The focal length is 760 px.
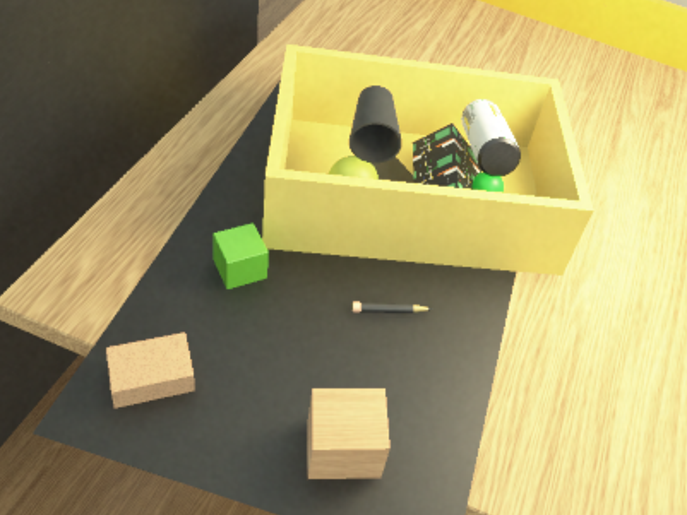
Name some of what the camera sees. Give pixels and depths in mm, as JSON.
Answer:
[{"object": "box", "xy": [149, 370], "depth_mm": 779}, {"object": "can", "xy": [490, 139], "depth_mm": 883}, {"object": "block", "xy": [240, 255], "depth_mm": 863}]

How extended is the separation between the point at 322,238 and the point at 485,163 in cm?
21.5

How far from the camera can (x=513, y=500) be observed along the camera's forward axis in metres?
0.756

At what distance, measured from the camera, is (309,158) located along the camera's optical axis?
1046 mm

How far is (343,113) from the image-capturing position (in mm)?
1083

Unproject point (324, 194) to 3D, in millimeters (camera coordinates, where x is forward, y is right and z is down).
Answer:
(863, -21, -72)

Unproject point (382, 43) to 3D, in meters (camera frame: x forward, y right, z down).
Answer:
(1.257, 0.066, -0.360)

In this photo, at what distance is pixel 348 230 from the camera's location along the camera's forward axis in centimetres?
90.7

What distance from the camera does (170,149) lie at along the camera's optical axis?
3.390 ft

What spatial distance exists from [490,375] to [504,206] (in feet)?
0.634

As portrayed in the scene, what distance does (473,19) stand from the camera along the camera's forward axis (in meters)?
1.343

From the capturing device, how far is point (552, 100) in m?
1.011

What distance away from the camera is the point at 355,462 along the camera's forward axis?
0.732 meters

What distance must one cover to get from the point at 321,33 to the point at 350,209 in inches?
19.46
